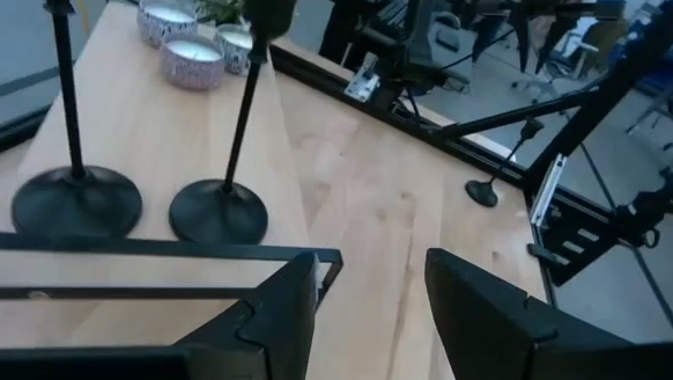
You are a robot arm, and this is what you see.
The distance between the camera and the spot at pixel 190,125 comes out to 33.4 cm.
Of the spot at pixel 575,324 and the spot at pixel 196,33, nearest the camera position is the spot at pixel 575,324.
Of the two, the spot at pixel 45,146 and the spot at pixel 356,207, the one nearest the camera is the spot at pixel 45,146.
